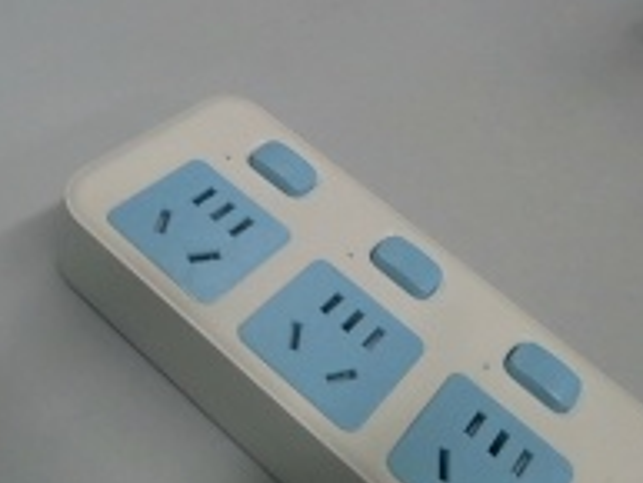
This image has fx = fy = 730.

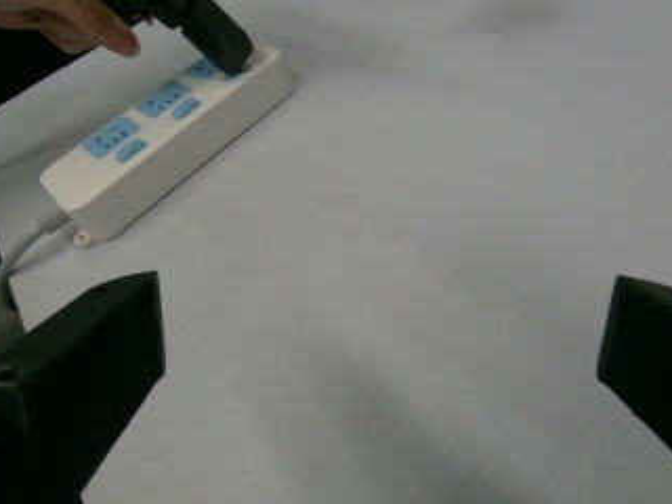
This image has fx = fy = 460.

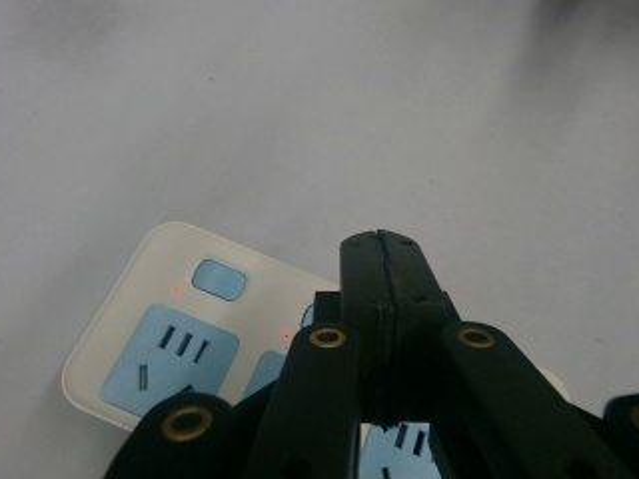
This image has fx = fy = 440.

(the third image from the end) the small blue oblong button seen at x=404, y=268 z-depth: 7 inches
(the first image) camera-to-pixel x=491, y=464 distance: 6 inches
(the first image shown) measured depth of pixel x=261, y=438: 6 inches
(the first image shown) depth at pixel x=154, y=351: 7 inches
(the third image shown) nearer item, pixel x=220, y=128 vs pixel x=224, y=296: pixel x=224, y=296
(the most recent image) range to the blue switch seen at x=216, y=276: 6 inches
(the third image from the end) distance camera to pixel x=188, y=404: 7 inches
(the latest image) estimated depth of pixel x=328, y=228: 8 inches
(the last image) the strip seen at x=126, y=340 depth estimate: 6 inches
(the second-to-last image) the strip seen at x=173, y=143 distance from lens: 10 inches
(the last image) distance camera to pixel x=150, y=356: 6 inches
